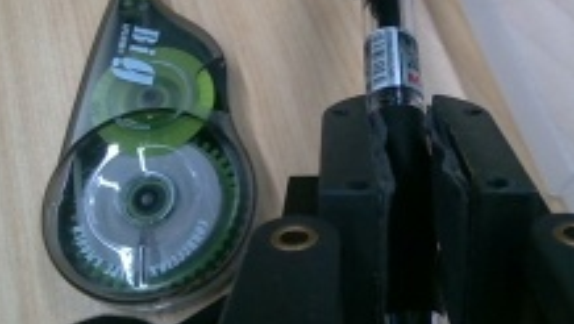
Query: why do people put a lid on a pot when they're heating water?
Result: it traps the heat so the water boils faster.
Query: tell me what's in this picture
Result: a black gripper is holding a slim, pen-like item with a label on it, next to a see-through green correction tape dispenser on a light wood-look surface.
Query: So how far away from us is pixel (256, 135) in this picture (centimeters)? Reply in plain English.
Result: From where the picture was taken, pixel (256, 135) is about 15.9 centimeters away.
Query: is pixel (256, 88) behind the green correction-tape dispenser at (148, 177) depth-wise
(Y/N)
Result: Y
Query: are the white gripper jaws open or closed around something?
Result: the jaws are black, and they're around a slim item
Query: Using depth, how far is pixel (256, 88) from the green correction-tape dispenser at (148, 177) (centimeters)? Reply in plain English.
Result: The direct distance between pixel (256, 88) and the green correction-tape dispenser at (148, 177) works out to 4.1 centimeters.
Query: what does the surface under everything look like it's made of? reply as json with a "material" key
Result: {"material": "wood"}
